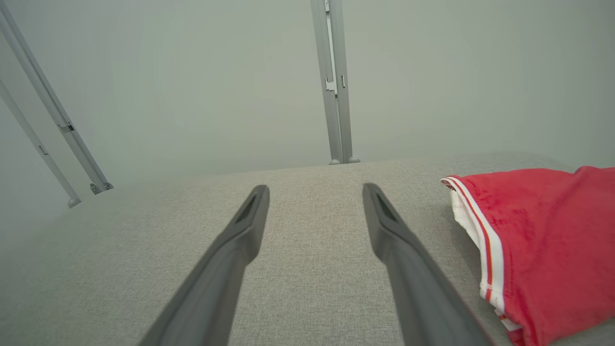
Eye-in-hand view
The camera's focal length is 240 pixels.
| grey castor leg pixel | Grey castor leg not visible. |
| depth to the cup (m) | Cup not found. |
| sensor-to-garment distance (m) | 0.199 |
